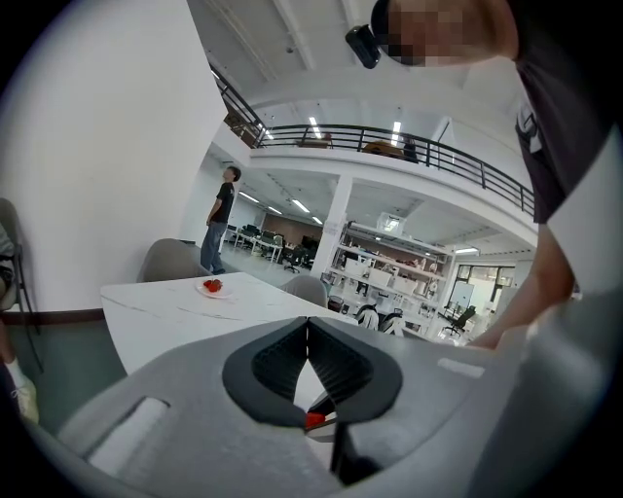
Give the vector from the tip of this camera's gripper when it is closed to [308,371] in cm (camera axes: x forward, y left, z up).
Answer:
(18.0, 1.2, -24.2)

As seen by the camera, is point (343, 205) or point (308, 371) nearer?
point (308, 371)

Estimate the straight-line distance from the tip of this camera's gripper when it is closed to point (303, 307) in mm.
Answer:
566

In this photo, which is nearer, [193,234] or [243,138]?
[243,138]

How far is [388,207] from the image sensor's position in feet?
11.488

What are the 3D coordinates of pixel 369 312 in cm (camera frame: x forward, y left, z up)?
(200.0, -88.8, -97.3)

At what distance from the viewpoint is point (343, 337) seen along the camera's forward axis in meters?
0.077

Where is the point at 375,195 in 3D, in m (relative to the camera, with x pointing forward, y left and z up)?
(3.186, -1.538, 1.221)

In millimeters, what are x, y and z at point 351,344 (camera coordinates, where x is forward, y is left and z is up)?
(68, -22, -51)

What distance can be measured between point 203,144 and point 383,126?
5302 mm

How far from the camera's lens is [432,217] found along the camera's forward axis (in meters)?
2.855

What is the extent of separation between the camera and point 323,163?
2492 millimetres

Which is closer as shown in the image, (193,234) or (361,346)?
(361,346)

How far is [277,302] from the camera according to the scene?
609 mm

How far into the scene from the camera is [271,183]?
4187 mm

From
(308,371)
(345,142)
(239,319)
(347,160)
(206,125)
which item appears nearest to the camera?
(308,371)

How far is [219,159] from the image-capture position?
3.192m

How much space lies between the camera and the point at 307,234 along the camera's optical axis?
18.139 feet

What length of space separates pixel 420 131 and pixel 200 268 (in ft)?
20.227

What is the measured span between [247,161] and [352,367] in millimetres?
3913

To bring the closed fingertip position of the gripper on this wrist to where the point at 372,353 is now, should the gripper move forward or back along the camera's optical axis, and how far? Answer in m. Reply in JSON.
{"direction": "back", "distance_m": 0.051}

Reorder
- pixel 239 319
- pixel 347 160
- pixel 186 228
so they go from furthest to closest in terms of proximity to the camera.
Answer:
pixel 186 228 → pixel 347 160 → pixel 239 319

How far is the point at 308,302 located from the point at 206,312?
1.486 feet

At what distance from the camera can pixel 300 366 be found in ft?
0.308

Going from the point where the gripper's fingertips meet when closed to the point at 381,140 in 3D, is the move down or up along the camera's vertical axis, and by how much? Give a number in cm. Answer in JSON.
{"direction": "up", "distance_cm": 228.3}

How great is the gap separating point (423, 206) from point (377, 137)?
1.721 m

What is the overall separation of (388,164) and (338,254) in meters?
1.803
